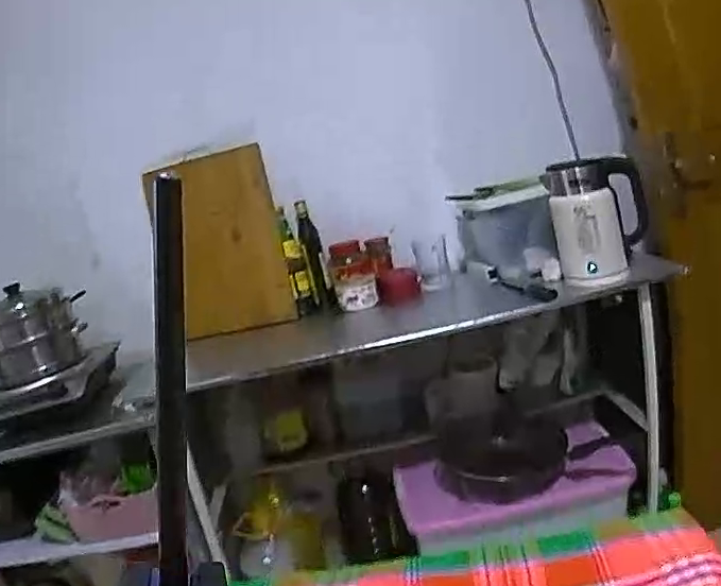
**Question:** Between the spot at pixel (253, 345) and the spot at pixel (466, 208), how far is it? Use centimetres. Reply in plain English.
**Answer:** The distance separating the spot at pixel (466, 208) and the spot at pixel (253, 345) is roughly 56.9cm.

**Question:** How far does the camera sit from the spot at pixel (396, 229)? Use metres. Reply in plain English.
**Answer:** In this image, the depth of the spot at pixel (396, 229) is roughly 1.658m.

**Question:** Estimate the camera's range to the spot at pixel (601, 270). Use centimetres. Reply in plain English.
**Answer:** Relative to the camera, the spot at pixel (601, 270) sits at a depth of 124.6cm.

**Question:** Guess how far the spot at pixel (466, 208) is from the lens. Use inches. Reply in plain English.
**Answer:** Relative to the camera, the spot at pixel (466, 208) sits at a depth of 57.5in.

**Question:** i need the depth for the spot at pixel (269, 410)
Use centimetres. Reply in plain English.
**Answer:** Relative to the camera, the spot at pixel (269, 410) sits at a depth of 156.4cm.

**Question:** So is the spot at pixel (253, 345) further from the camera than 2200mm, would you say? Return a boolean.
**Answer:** False

